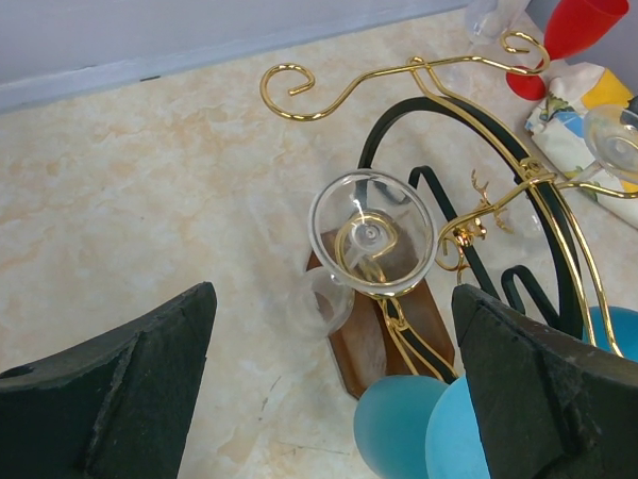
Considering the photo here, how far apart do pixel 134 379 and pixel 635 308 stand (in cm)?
68.5

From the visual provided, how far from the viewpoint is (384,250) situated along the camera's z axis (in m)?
0.224

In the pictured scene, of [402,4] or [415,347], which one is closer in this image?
[415,347]

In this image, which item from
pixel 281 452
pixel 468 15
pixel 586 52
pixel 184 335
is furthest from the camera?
pixel 586 52

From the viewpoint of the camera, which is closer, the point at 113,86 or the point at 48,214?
the point at 48,214

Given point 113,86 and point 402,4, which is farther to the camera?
point 402,4

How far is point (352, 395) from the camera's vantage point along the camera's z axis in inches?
17.76

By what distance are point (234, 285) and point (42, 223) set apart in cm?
21.8

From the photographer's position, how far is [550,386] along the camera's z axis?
3.15 inches

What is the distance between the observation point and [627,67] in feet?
2.344

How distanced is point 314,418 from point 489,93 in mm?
568

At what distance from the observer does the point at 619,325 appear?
1.037 ft

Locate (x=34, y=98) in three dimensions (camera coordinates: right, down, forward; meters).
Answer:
(-0.346, -0.171, 0.511)

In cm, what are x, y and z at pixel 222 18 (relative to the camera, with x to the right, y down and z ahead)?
(-13.0, -29.9, 56.5)

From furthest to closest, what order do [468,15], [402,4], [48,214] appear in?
[402,4]
[468,15]
[48,214]

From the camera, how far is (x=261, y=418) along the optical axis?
42.6 cm

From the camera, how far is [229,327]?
455mm

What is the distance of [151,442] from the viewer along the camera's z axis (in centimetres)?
10.0

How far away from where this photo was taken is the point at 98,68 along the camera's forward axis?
1.766 ft

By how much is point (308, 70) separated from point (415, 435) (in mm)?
540

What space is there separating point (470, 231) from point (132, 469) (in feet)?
0.903

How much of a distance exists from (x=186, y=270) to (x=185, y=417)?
1.193ft

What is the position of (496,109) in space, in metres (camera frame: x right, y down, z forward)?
(0.287, -0.211, 0.662)
